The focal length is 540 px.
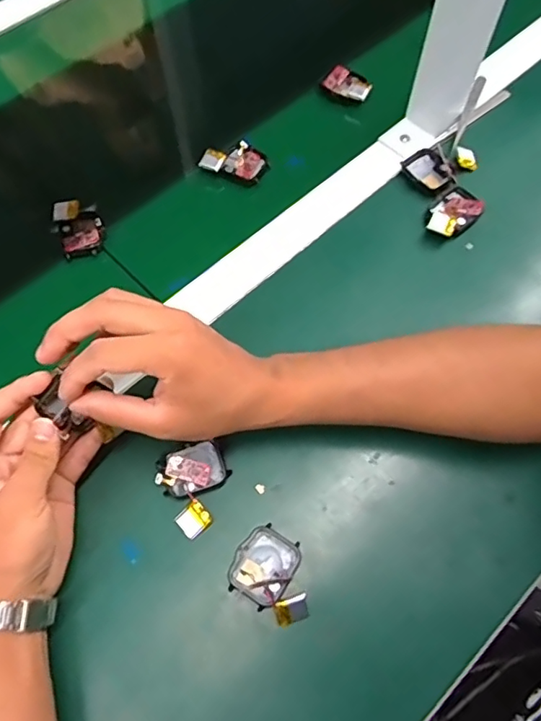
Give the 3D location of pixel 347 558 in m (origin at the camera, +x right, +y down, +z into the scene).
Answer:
(0.052, 0.135, 0.369)

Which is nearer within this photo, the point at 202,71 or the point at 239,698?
the point at 239,698

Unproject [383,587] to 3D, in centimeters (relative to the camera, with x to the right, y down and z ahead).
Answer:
(7.5, 15.1, 36.1)

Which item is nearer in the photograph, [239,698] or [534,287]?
[239,698]

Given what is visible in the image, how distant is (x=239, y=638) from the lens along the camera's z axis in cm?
35.2

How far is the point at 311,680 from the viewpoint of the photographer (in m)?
0.34

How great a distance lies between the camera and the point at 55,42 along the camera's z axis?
47.81 inches

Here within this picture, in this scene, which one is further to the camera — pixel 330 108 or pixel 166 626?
pixel 330 108

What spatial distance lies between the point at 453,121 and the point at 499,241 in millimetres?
140

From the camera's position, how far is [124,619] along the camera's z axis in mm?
350

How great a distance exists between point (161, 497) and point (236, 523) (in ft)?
0.18

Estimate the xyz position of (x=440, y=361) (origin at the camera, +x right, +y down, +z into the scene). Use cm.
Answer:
(11.4, 0.1, 36.2)

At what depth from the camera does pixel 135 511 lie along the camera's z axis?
37.6 centimetres

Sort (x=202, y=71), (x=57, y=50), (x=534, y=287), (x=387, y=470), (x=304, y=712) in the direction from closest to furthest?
(x=304, y=712), (x=387, y=470), (x=534, y=287), (x=202, y=71), (x=57, y=50)

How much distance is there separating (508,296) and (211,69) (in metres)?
0.57

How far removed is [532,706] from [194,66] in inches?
32.82

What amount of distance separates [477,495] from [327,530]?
0.357 feet

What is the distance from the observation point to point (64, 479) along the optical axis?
14.29 inches

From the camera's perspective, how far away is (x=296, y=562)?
363 millimetres

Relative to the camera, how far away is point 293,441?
0.40 m

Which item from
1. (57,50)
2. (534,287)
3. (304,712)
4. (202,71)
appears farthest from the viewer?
(57,50)

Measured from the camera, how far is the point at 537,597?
21.92 inches
